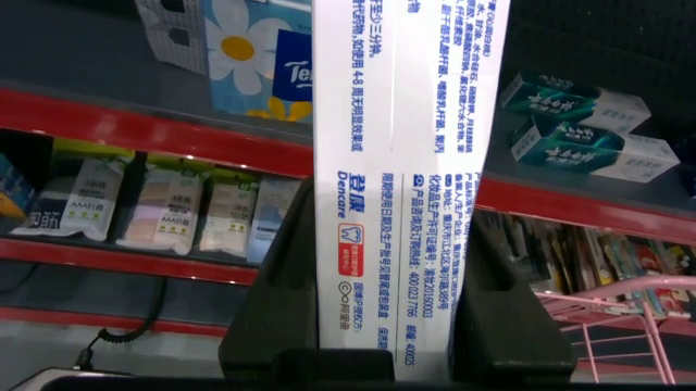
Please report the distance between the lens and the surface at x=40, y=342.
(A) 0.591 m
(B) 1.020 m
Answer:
(B)
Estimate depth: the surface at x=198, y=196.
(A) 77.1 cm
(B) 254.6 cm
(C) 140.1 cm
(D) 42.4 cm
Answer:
(A)
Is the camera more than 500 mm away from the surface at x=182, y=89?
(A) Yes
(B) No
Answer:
(B)
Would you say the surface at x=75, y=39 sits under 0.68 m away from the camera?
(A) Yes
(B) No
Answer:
(A)
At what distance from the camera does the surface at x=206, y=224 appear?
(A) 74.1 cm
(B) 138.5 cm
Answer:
(A)
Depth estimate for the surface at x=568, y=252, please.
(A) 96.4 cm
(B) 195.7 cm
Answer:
(A)
